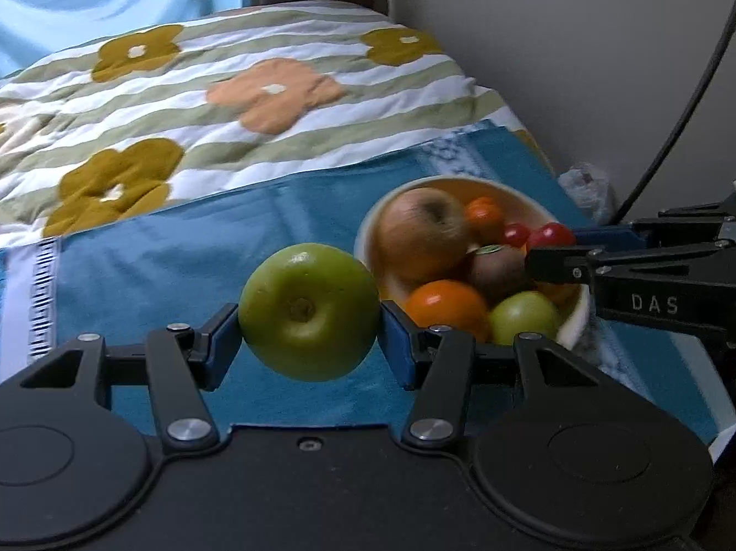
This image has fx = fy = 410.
Please determine how far apart the small red tomato @ (517, 232) and the green apple @ (310, 304) are. In cm, please. Number only.

27.1

How wide must the gripper open to fit around the green apple @ (310, 304), in cm? Number only.

4.9

Which one is deeper in the image, the green apple @ (310, 304) or the small red tomato @ (517, 232)?

small red tomato

